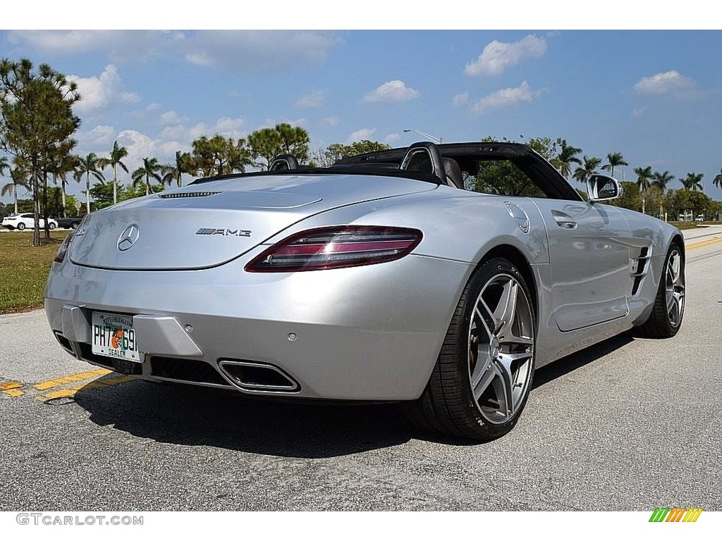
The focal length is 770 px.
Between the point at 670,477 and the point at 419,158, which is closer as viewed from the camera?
the point at 670,477

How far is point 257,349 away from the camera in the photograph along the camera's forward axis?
103 inches

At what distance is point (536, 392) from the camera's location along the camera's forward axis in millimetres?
4023

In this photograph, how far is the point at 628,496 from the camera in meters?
2.57

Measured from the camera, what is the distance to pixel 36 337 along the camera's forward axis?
595 cm

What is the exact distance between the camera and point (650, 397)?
3.94 metres

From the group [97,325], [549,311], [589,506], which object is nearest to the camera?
[589,506]

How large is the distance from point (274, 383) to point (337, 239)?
0.56 m

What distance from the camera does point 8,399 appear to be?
392cm

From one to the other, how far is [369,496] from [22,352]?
142 inches

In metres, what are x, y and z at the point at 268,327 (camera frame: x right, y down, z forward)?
(-0.31, 0.19, 2.58)

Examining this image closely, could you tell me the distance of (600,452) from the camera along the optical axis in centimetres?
304

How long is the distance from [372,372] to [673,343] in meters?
3.56

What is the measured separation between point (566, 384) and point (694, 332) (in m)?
2.36

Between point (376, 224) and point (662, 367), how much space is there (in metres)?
2.74

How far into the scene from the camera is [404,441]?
3184 millimetres

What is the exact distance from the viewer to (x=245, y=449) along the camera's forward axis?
121 inches

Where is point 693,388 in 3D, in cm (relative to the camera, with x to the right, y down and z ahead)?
(179, 64, 414)

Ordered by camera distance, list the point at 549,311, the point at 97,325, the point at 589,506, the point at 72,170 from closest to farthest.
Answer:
1. the point at 589,506
2. the point at 97,325
3. the point at 549,311
4. the point at 72,170

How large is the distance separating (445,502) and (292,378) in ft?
2.18

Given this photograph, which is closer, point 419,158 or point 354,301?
point 354,301

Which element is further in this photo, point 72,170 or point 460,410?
point 72,170

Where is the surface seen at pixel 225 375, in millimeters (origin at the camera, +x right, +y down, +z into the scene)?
(-481, 375, 2736)
